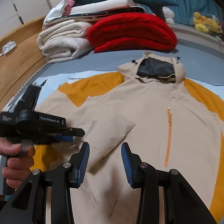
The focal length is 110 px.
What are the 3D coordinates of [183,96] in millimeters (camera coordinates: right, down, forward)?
(224, -51, 276)

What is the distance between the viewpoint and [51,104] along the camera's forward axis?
1.066 ft

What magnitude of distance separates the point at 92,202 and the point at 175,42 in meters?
0.772

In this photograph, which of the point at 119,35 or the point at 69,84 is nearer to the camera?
the point at 69,84

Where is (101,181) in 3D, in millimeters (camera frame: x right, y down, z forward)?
(-20, 142, 184)

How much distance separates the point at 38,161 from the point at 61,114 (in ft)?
0.546

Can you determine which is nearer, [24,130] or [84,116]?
[24,130]

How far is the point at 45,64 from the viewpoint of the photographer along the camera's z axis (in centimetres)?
89.7

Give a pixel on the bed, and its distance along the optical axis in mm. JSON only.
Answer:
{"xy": [73, 69], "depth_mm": 590}

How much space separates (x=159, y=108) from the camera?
26.9 cm

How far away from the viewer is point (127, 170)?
0.081 metres

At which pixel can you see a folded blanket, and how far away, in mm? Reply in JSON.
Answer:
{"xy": [131, 32], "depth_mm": 486}

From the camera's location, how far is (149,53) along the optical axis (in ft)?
1.617

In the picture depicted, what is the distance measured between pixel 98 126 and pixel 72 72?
0.466 meters

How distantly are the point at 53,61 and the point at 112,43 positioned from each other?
0.621 metres

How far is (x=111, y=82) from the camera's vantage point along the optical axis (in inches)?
14.95

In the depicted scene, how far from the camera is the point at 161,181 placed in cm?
6.3

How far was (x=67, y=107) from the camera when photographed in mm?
316

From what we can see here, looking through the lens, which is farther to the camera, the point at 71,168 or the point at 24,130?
the point at 24,130

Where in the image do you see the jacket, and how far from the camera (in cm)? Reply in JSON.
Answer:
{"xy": [147, 120], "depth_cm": 25.3}
